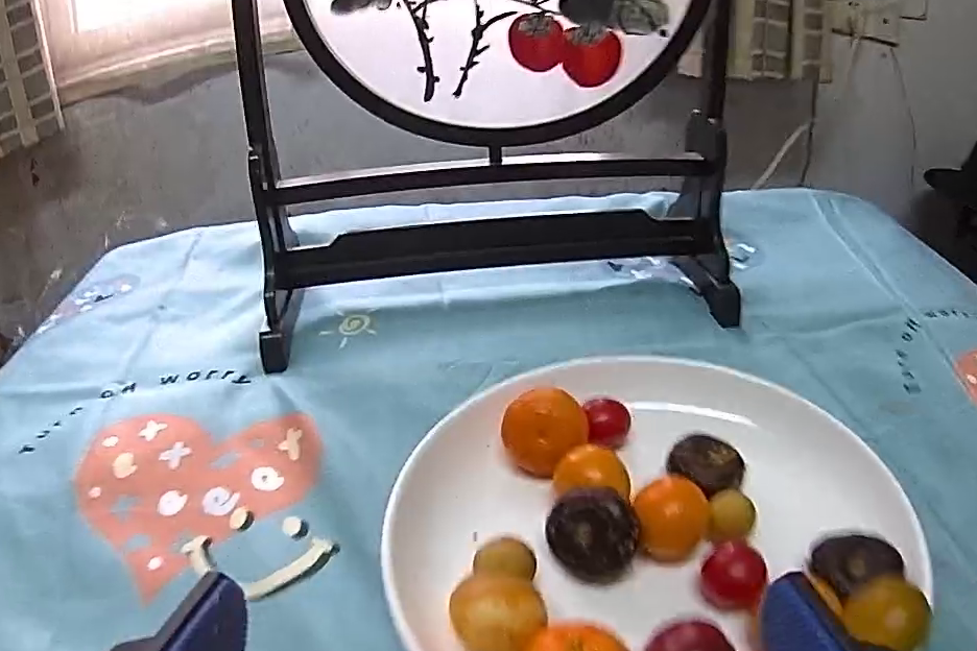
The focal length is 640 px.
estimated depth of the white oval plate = 0.32 meters
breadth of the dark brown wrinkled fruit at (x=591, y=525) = 0.04 meters
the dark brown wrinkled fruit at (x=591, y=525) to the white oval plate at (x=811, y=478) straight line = 0.14 meters
